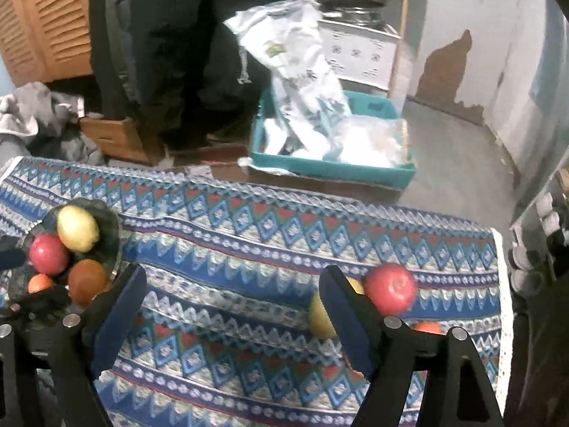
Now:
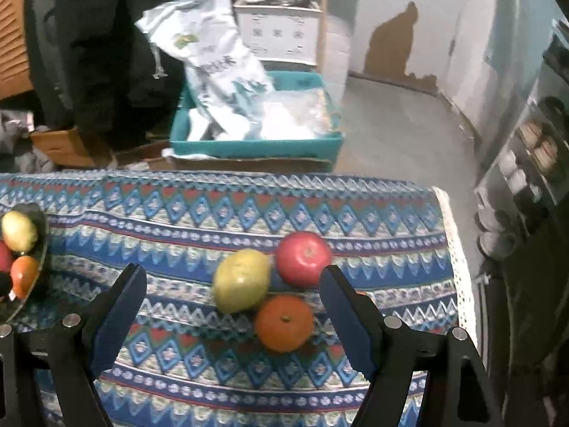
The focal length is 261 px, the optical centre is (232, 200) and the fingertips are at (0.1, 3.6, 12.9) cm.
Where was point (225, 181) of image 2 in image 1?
[317, 204]
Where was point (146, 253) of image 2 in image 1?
[234, 271]
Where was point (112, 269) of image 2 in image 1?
[196, 284]
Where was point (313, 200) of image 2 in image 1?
[396, 232]
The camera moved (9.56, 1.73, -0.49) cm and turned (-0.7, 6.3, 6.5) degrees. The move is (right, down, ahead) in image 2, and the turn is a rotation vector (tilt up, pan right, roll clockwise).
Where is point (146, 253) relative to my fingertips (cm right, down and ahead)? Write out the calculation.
In image 1: (234, 271)
Lens distortion: too large to triangulate
Estimated depth ≈ 34.4 cm
Right of the camera ≈ -12.0 cm
Down from the camera ≈ 7.4 cm
From the fingertips = (right, down, depth) − fingertips = (-12.0, 7.4, 34.4) − (0.1, 3.6, 12.9) = (-12.1, 3.8, 21.5) cm
If I closed now, would that point be between the fingertips? no
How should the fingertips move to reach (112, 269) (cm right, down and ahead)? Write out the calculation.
In image 1: (196, 284)
Lens distortion: too large to triangulate
Estimated depth ≈ 32.5 cm
Right of the camera ≈ -16.6 cm
Down from the camera ≈ 9.5 cm
From the fingertips = (right, down, depth) − fingertips = (-16.6, 9.5, 32.5) − (0.1, 3.6, 12.9) = (-16.7, 5.9, 19.6) cm
If I closed now, would that point be between the fingertips? no
